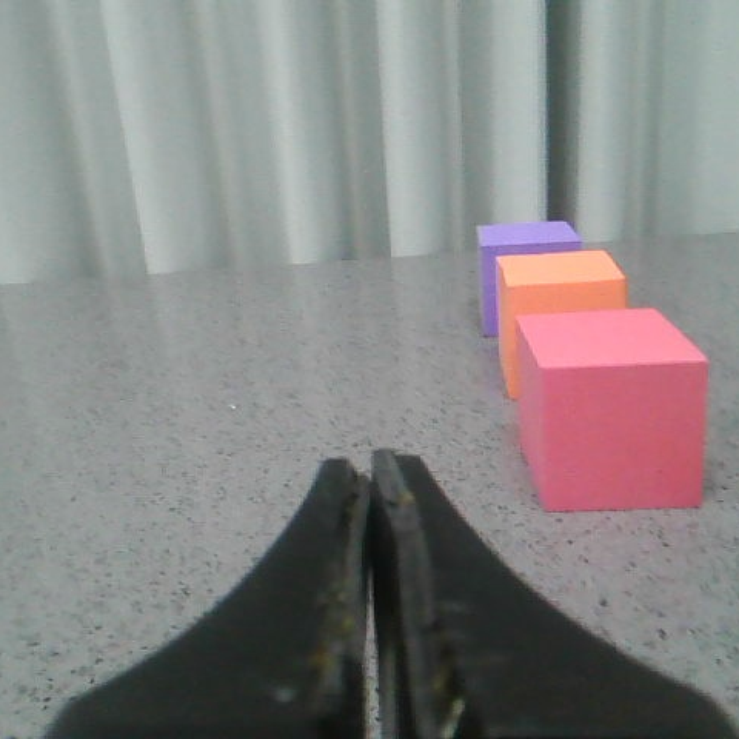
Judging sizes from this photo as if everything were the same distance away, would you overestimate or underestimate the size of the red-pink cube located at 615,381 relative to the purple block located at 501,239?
overestimate

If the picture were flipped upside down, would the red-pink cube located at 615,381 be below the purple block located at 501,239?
no

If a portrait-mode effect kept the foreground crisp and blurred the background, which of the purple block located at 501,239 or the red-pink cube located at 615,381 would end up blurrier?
the purple block

